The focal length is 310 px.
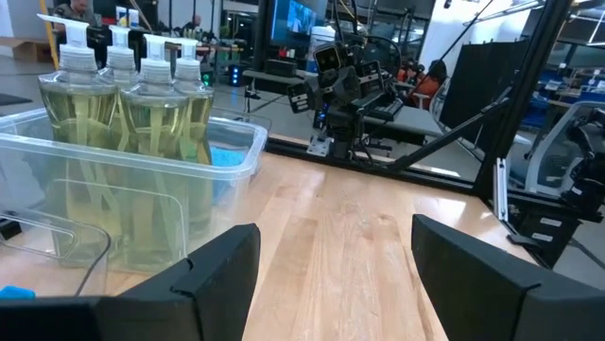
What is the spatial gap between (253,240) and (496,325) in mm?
65

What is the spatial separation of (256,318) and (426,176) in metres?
0.605

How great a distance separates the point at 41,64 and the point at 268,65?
573.8 cm

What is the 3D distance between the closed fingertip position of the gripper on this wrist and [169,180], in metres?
0.218

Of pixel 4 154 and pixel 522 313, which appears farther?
pixel 4 154

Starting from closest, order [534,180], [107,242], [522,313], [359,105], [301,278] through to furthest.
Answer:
[522,313]
[107,242]
[301,278]
[359,105]
[534,180]

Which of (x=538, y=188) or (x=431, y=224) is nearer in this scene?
(x=431, y=224)

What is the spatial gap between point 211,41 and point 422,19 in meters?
3.441

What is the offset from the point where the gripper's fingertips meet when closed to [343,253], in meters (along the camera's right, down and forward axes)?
(0.046, 0.096, 0.334)

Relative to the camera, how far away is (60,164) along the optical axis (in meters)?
0.275

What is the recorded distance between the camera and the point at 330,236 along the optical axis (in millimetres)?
481

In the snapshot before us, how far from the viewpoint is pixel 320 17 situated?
1530mm

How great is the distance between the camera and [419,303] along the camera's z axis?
373mm

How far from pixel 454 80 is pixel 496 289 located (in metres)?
5.873

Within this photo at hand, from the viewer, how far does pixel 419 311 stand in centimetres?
36.1

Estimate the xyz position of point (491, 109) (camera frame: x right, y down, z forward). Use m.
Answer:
(0.419, -0.144, 0.685)

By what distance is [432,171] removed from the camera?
0.818 metres

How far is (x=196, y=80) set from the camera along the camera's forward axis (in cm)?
35.4

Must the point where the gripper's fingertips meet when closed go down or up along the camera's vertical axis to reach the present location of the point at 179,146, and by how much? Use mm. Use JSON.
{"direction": "up", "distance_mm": 48}

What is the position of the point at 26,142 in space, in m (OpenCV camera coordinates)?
(-0.239, -0.027, 0.261)

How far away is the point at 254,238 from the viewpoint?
0.096 metres

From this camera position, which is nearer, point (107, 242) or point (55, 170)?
point (55, 170)

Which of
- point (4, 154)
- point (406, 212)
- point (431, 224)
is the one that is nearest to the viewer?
point (431, 224)

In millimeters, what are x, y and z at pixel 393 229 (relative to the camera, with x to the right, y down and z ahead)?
(154, 97, 530)

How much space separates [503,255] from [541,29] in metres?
0.755

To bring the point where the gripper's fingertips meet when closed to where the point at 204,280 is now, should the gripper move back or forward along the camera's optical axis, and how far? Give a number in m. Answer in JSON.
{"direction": "back", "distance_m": 0.046}

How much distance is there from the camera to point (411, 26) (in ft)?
16.057
